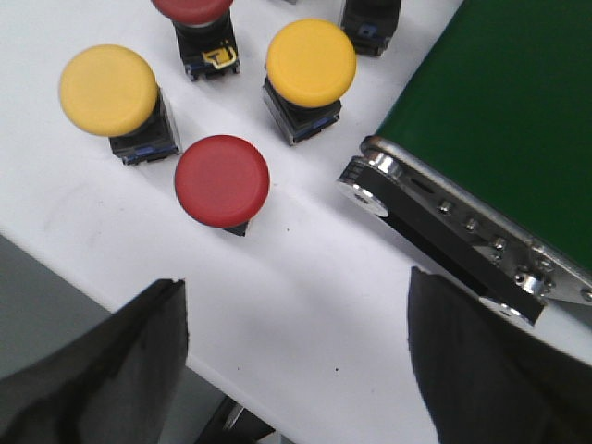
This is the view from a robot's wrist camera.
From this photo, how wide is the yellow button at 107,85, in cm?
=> 3.7 centimeters.
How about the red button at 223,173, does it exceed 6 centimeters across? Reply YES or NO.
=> NO.
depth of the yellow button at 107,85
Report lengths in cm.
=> 18.3 centimeters.
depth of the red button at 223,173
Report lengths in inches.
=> 7.2 inches.
